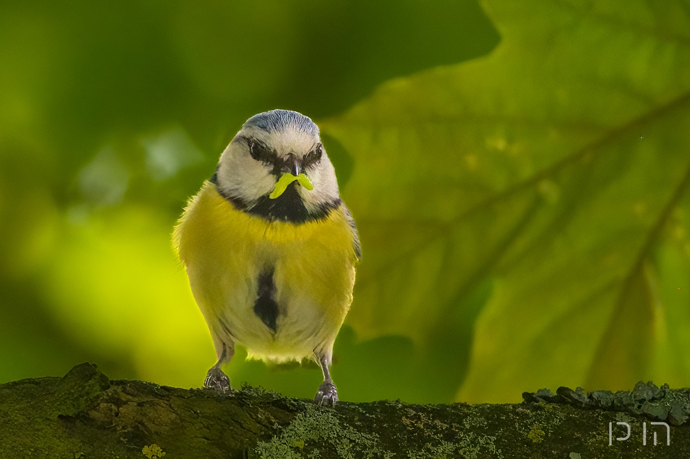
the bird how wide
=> 5.2 cm
